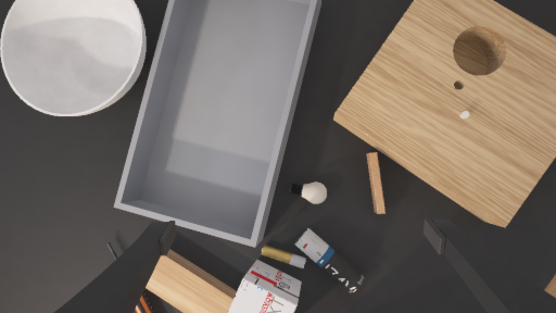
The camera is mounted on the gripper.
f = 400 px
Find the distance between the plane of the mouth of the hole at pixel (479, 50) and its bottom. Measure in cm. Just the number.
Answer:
4
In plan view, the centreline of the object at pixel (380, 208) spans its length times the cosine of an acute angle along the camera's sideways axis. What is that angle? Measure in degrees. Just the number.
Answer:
83
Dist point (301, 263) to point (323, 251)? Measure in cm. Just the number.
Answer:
3
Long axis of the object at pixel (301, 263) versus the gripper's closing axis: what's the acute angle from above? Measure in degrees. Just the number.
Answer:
17
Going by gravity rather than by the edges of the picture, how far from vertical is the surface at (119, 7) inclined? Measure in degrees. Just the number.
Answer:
32
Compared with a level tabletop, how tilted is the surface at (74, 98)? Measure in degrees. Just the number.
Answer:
55
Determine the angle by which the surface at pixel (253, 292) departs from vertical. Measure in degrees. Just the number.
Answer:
90
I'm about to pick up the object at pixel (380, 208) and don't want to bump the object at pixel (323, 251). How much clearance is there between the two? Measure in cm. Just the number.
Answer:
5
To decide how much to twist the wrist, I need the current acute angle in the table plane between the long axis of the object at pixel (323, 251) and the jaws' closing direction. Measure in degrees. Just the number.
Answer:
41
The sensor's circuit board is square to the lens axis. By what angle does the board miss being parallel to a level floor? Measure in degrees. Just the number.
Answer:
7
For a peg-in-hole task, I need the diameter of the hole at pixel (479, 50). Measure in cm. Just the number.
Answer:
4
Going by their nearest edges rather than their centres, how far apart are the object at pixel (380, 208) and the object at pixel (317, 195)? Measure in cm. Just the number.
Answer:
4
